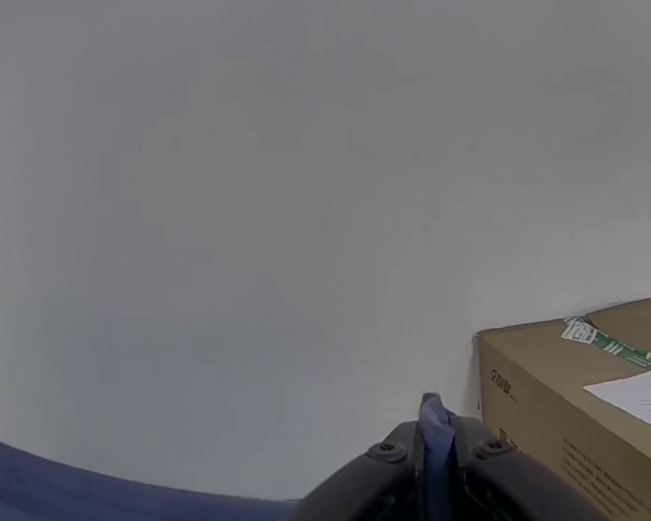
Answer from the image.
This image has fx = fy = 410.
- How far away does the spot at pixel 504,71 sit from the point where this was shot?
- 0.760 meters
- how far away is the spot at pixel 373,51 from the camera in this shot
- 0.755 meters
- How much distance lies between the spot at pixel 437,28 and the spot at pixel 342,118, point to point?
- 0.279 meters
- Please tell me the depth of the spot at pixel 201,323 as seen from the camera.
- 0.823 meters
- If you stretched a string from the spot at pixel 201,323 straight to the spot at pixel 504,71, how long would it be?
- 0.820 meters
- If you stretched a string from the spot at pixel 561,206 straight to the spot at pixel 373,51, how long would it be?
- 0.530 meters
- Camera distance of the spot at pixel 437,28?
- 0.748 meters
